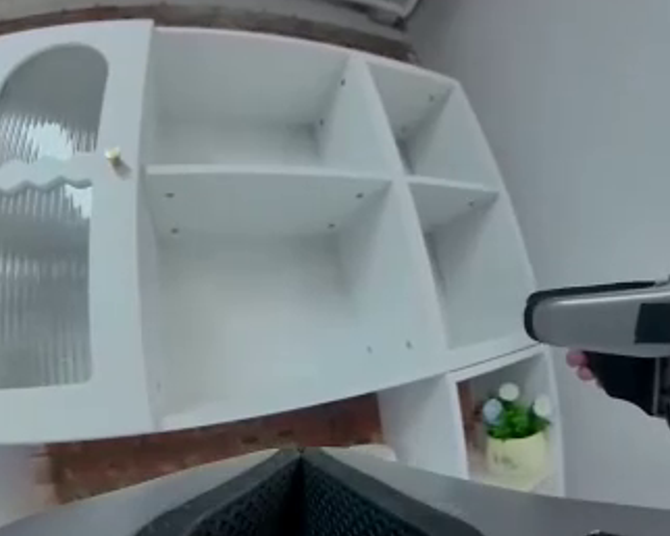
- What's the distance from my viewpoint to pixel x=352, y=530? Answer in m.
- 0.069 m
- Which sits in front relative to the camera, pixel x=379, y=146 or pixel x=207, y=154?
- pixel x=379, y=146
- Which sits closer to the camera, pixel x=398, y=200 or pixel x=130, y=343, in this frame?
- pixel x=130, y=343
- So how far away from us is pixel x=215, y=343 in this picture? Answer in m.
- 0.563 m
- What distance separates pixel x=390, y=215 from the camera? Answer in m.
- 0.550 m
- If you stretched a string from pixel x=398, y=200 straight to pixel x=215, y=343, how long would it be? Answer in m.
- 0.425 m
